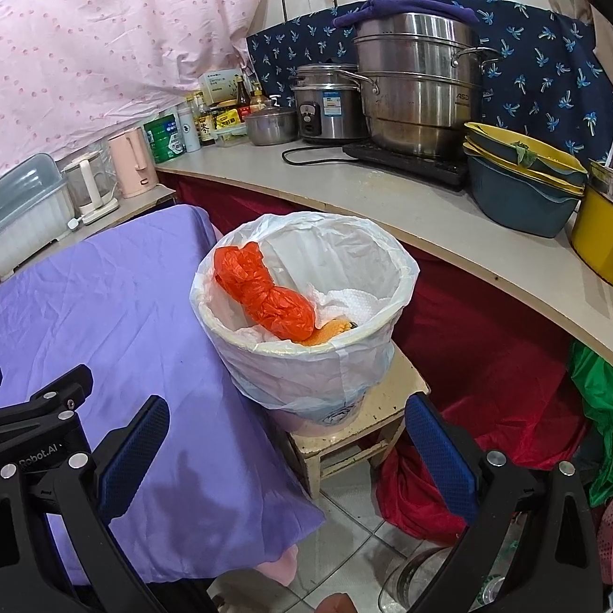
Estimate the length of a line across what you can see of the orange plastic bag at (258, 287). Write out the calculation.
Real size: about 14.5 cm
Opposite edges: (223, 247), (305, 339)
Apparent size = sqrt((305 - 223)^2 + (339 - 247)^2) = 123 px
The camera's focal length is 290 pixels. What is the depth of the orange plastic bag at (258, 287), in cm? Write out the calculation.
Distance = focal length * real size / apparent size = 290 * 14.5 / 123 = 34.2 cm
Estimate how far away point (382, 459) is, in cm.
74.6
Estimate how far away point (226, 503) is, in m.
0.192
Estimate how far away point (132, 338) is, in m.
0.325
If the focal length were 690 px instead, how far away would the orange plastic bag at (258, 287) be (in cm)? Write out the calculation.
Distance = focal length * real size / apparent size = 690 * 14.5 / 123 = 81.3 cm
